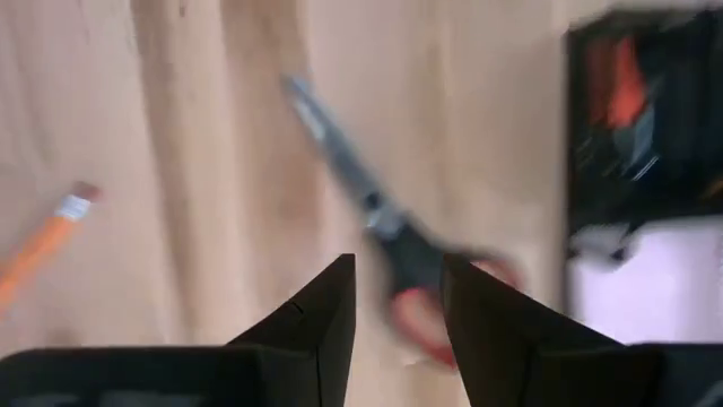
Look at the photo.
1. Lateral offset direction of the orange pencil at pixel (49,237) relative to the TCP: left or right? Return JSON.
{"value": "left"}
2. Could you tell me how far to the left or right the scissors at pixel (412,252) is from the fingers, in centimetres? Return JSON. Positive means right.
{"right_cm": 1.4}
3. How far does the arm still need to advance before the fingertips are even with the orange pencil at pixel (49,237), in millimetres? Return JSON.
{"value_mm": 76}
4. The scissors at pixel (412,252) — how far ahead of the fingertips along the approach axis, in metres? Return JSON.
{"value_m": 0.084}
